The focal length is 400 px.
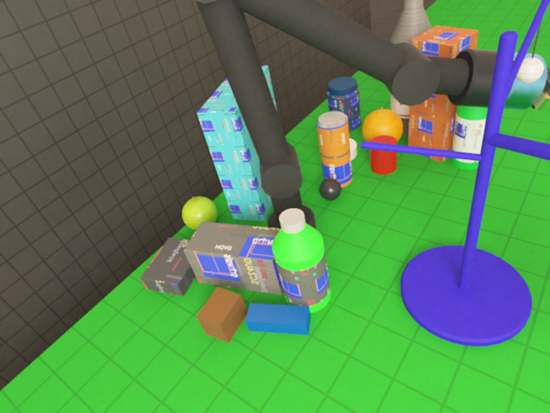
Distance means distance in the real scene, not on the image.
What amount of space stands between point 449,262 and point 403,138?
1.152 ft

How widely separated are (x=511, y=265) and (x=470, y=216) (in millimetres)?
153

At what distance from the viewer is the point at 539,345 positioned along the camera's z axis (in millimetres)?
452

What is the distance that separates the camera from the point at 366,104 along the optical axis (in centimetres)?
95.5

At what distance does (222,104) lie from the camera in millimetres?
592

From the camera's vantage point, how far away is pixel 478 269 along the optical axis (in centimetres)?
52.8

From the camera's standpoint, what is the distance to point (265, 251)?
1.774ft

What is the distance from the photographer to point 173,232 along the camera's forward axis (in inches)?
43.98

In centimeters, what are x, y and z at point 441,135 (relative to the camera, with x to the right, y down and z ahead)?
(29.4, -12.6, 70.3)

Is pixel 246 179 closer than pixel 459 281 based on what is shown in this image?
No

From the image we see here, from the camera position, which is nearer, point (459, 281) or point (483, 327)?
point (483, 327)

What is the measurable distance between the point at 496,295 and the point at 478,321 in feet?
0.156

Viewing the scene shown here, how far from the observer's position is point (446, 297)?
505 millimetres

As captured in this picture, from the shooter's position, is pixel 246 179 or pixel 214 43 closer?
pixel 214 43

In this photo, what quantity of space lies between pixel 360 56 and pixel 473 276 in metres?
0.317

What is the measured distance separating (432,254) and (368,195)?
0.579 feet

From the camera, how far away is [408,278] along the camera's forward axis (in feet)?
1.766

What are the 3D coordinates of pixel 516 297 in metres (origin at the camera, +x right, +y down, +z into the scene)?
(0.297, 0.111, 0.488)

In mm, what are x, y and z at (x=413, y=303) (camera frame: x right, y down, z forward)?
(177, 123, 508)

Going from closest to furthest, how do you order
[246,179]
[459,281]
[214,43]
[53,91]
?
[214,43]
[459,281]
[246,179]
[53,91]

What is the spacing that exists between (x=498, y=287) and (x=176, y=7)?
34.61 inches

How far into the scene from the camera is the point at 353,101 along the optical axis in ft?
2.722

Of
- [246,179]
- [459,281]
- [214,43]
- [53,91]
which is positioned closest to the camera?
[214,43]
